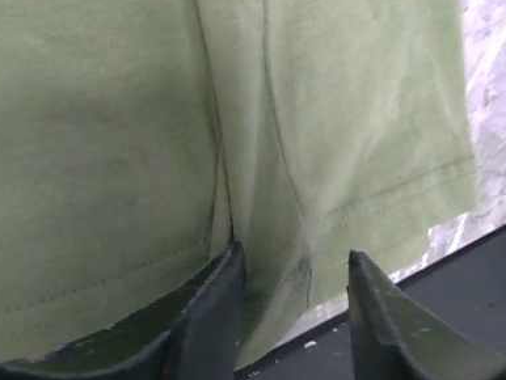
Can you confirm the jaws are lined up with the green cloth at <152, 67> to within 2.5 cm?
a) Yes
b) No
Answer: b
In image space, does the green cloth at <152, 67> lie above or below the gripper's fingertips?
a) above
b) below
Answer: a
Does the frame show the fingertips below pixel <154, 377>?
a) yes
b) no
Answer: b
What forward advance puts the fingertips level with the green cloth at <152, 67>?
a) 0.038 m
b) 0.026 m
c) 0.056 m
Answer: a
